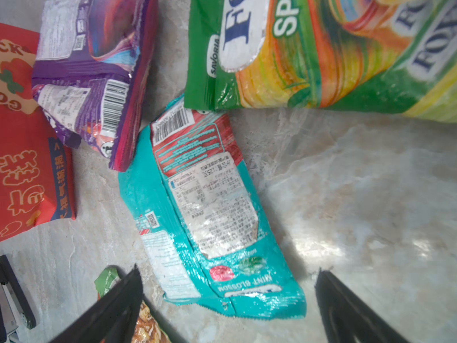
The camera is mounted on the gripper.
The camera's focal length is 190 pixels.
At its longest, the teal packet seen at (190, 197) measures roughly 152 millimetres.
